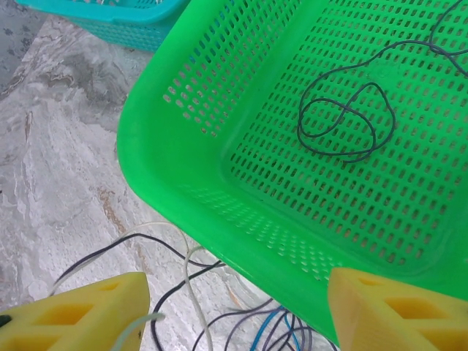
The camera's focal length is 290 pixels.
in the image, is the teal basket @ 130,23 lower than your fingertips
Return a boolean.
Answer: False
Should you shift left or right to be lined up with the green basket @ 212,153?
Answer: left
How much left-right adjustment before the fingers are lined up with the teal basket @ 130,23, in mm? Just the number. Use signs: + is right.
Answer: -86
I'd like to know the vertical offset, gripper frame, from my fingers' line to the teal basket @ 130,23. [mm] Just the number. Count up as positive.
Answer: 86
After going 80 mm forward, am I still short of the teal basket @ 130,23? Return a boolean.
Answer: True
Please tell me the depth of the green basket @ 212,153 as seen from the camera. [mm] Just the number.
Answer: 266
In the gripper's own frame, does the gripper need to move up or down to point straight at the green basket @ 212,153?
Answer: down
